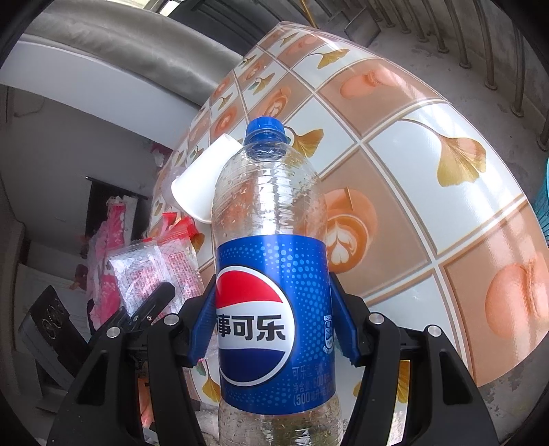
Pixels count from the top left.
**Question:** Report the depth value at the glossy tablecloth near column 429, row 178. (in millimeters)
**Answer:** Around 99 millimeters.

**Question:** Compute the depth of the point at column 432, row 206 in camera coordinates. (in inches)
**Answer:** Around 3.7 inches.

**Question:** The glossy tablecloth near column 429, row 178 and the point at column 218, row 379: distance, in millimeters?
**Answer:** Around 264 millimeters.

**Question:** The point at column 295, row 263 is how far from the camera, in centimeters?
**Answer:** Around 8.3 centimeters.

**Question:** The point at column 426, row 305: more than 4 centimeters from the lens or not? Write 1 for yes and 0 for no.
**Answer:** 1

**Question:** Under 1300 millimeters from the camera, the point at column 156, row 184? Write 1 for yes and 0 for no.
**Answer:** 1

